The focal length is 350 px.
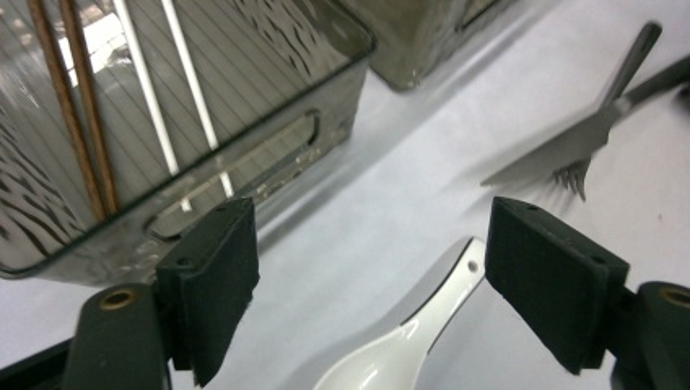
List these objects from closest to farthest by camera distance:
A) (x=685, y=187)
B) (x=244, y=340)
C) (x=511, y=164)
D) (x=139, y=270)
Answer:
(x=139, y=270) < (x=244, y=340) < (x=511, y=164) < (x=685, y=187)

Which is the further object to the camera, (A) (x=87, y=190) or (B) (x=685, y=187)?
(B) (x=685, y=187)

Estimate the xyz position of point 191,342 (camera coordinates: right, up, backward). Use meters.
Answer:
(-0.029, -0.028, -0.067)

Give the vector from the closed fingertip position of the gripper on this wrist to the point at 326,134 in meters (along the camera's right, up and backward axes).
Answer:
(-0.019, 0.039, -0.070)

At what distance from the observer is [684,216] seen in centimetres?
21.7

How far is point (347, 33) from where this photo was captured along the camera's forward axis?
0.509 feet

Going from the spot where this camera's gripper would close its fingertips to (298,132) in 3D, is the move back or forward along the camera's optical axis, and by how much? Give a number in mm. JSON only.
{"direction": "forward", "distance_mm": 46}

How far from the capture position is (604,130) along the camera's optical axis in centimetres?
21.8

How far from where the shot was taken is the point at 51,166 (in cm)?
19.1

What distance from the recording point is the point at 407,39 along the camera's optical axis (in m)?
0.188

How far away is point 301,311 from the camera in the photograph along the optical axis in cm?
18.1

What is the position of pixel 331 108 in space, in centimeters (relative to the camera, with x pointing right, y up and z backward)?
(-0.6, 4.0, -16.1)

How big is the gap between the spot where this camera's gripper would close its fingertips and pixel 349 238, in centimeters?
8.4

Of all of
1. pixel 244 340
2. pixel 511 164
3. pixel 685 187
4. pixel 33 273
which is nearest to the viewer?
pixel 33 273

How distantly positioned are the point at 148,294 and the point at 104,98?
193mm

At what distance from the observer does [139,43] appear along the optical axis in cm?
22.2

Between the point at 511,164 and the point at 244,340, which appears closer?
the point at 244,340

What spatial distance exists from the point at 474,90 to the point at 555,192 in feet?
0.273

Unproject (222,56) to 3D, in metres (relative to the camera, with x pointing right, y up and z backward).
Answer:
(-0.078, 0.089, -0.224)

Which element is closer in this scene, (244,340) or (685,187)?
(244,340)

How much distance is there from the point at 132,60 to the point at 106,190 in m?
0.087

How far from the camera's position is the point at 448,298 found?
0.589ft

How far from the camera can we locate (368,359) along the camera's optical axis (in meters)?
0.175

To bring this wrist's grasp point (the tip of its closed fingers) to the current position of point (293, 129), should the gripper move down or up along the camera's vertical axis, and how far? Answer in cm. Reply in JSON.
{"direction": "up", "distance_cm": 3.6}

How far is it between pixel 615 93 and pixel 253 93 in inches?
9.54

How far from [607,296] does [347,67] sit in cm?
11.4

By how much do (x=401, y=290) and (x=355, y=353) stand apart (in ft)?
0.133
